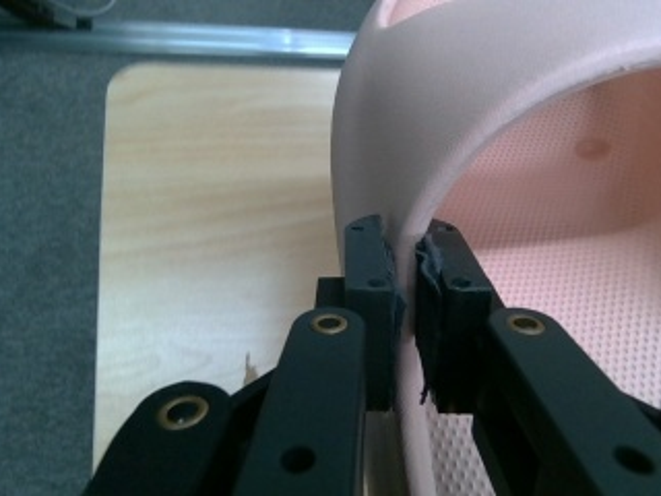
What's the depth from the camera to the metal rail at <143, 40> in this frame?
It's roughly 111.5 centimetres from the lens.

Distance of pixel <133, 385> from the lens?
I'd say 22.9 centimetres.

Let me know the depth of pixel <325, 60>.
Roughly 117.8 centimetres.

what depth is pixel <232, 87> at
Maybe 30.7 centimetres.

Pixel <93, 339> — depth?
Estimated at 84.3 centimetres.

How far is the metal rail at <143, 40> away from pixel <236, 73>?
I get 97.4 centimetres.

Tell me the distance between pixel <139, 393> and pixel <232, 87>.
~20.0 centimetres

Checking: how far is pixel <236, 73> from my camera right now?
It's roughly 31.2 centimetres from the lens.

